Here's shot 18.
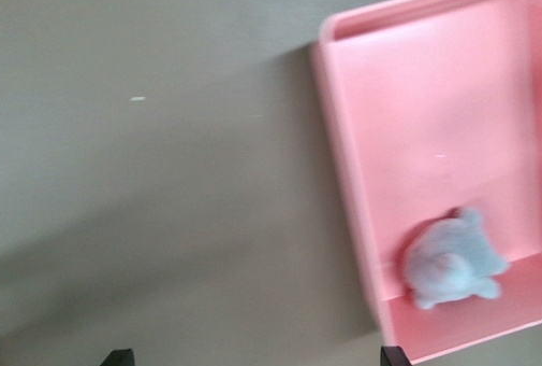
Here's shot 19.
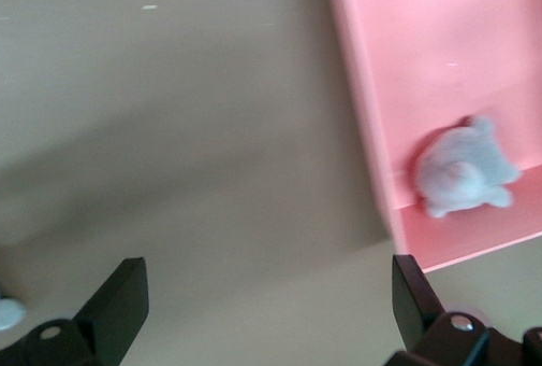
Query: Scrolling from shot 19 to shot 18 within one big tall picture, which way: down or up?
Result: Up.
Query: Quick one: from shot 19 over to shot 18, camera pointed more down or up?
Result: Up.
